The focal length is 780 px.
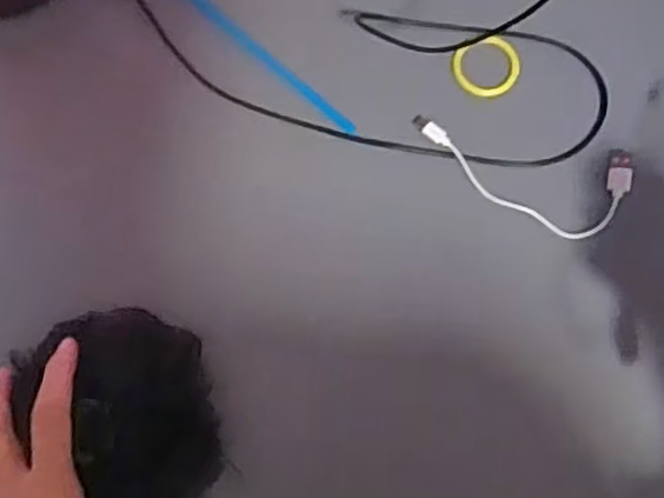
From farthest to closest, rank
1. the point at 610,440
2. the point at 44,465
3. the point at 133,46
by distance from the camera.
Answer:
the point at 133,46
the point at 610,440
the point at 44,465

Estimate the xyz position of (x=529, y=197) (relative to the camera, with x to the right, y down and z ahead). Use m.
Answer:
(0.127, -0.033, 0.497)

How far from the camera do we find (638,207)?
0.48 meters

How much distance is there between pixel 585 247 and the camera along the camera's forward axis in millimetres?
483

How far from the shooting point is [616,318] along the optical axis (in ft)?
1.57

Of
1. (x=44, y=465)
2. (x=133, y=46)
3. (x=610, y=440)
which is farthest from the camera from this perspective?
(x=133, y=46)

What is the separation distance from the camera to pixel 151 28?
0.50m

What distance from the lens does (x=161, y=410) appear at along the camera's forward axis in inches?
16.24

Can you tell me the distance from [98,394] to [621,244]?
0.32 metres

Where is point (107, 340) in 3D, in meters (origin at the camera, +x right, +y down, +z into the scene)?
(-0.120, 0.049, 0.418)

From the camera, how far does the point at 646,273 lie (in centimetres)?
47.9

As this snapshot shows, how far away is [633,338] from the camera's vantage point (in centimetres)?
47.4

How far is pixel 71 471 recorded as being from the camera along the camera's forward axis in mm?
394

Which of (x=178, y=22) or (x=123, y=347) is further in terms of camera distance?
(x=178, y=22)

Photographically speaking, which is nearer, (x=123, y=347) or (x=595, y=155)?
(x=123, y=347)

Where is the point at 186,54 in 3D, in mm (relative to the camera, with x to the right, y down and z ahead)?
(-95, -127, 502)

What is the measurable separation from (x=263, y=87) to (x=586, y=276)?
0.24 meters

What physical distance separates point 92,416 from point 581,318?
0.948ft

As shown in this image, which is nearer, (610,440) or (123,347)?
(123,347)

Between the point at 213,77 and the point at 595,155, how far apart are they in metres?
0.25

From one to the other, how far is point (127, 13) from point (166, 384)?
24.9cm

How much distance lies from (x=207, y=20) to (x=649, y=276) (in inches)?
12.78

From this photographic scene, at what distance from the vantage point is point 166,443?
41.1 centimetres
